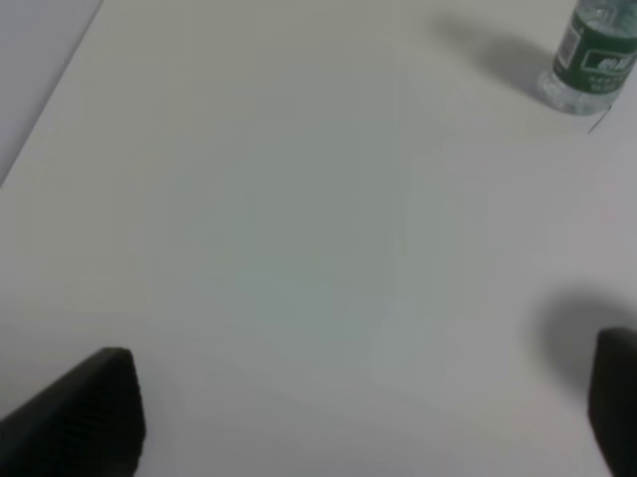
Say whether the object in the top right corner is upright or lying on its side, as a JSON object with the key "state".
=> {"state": "upright"}
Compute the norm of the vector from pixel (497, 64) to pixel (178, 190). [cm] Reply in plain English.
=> ~32.1 centimetres
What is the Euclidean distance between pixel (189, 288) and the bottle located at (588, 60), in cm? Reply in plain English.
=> Approximately 33.1 centimetres.
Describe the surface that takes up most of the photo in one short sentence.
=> It is a smooth, plain, pale whitish tabletop.
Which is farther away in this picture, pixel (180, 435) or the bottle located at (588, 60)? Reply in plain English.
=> The bottle located at (588, 60) lies farther out.
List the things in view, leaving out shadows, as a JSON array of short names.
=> ["clear bottle with a green label", "pale tabletop", "black gripper fingers"]
